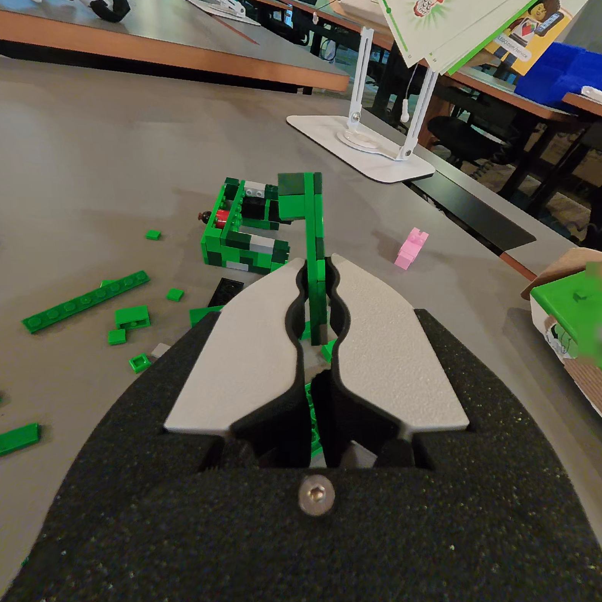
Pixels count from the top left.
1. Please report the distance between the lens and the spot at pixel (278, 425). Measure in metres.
0.073 metres
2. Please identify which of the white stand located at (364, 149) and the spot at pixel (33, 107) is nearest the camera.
the spot at pixel (33, 107)
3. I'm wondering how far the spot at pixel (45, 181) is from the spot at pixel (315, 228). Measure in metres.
0.270 metres
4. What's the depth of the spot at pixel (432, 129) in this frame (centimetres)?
188.3 centimetres
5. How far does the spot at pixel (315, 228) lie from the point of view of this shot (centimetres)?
11.1 centimetres
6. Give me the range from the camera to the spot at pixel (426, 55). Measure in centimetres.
28.6 centimetres
